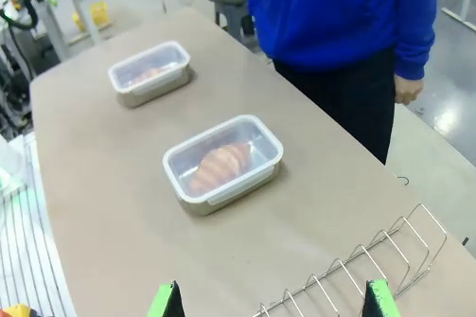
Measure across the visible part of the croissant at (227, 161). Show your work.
True size ~ 12.3 cm
Opposite edges: (190, 180), (249, 151)
Size in pixels = sqrt((249 - 190)**2 + (180 - 151)**2) = 66 px
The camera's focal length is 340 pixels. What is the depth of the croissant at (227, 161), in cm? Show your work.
Distance from the camera = focal length * true size / size in pixels = 340 * 12.3 / 66 = 63.4 cm
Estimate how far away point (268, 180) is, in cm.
60.5
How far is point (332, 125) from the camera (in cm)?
66.8
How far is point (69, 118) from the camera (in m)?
0.776
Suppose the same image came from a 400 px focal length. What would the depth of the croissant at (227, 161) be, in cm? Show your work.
Distance from the camera = focal length * true size / size in pixels = 400 * 12.3 / 66 = 74.5 cm
